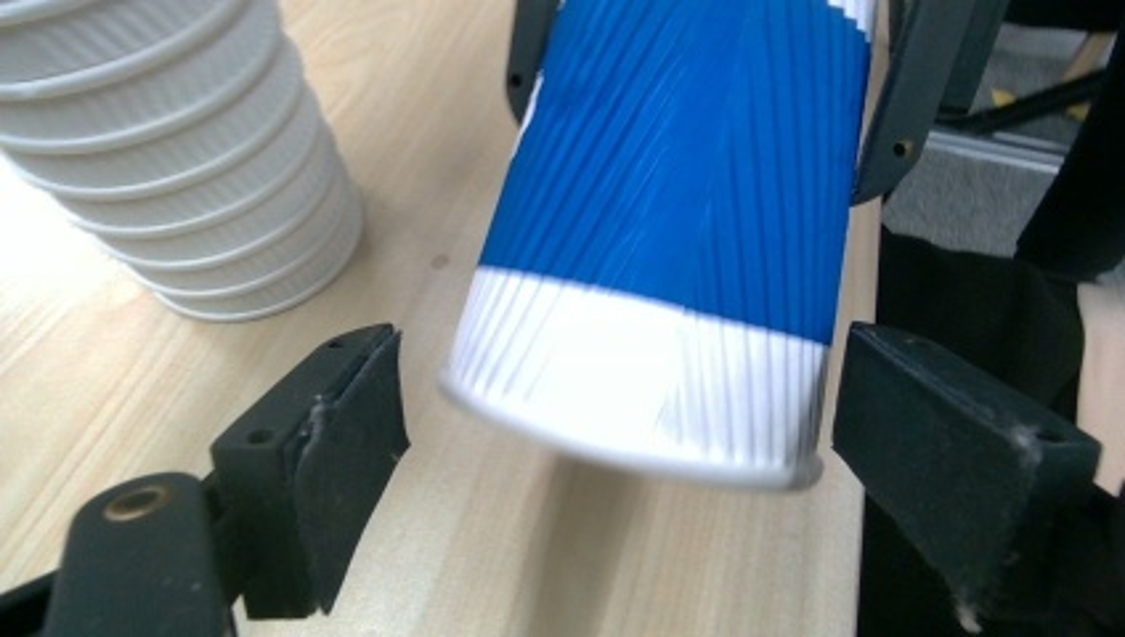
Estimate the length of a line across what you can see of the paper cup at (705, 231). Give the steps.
True size: about 5.9 cm
Edge pixels: (499, 206), (841, 248)
Apparent size = sqrt((841 - 499)^2 + (248 - 206)^2) = 345 px
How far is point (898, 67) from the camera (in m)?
0.093
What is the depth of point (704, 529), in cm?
16.2
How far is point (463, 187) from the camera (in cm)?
22.7
